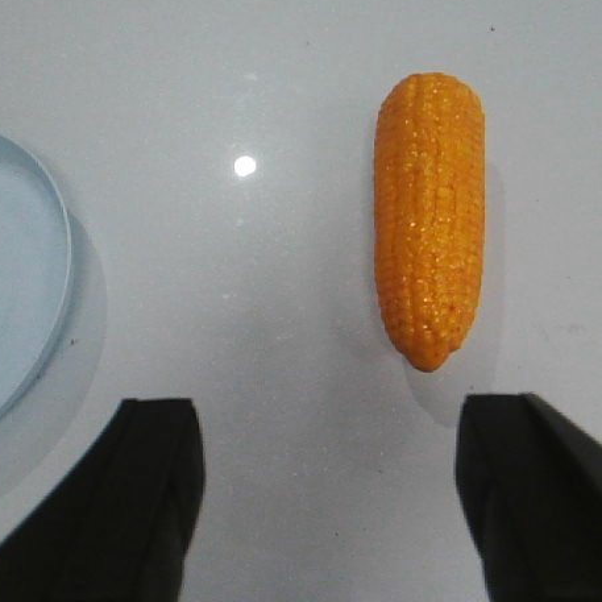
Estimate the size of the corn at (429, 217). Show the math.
Actual size ≈ 13.0 cm
Endpoints: (429, 74), (429, 370)
Apparent size = 370 - 74 = 296 px
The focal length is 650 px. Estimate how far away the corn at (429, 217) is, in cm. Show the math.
Distance from the camera = focal length × actual size / apparent size = 650 × 13.0 / 296 = 28.5 cm
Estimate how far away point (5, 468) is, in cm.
29.5
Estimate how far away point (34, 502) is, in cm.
28.8
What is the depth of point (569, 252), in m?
0.30
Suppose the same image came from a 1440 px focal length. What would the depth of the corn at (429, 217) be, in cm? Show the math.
Distance from the camera = focal length × actual size / apparent size = 1440 × 13.0 / 296 = 63.2 cm
